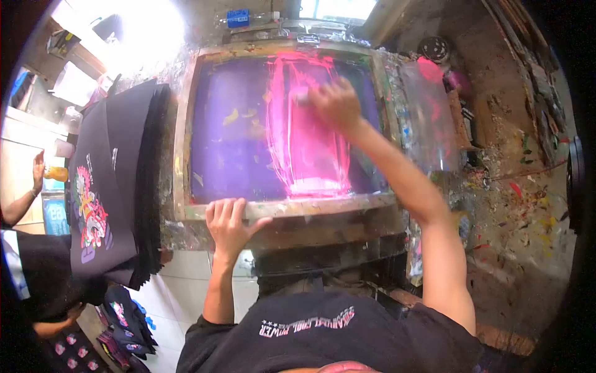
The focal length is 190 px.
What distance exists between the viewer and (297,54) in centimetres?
44.2

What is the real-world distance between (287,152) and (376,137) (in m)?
0.203

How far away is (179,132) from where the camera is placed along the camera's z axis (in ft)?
1.244

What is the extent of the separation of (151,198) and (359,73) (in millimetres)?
657

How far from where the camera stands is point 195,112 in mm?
421

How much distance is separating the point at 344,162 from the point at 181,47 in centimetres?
63.4

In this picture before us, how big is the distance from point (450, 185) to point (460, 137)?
0.178 metres

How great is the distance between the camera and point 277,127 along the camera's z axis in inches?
17.36

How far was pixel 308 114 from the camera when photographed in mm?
444

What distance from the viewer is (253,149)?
433 mm

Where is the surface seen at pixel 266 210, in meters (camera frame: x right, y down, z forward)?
(-0.051, 0.053, 0.390)

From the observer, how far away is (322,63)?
17.86 inches

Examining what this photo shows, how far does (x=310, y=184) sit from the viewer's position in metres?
0.440

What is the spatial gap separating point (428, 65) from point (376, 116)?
37.0 centimetres

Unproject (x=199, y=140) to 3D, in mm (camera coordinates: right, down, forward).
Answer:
(-223, -109, 419)

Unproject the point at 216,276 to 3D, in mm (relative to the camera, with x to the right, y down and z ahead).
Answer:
(-164, 201, 363)

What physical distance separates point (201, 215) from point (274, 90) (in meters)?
0.346

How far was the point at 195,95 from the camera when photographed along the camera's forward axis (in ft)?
1.369
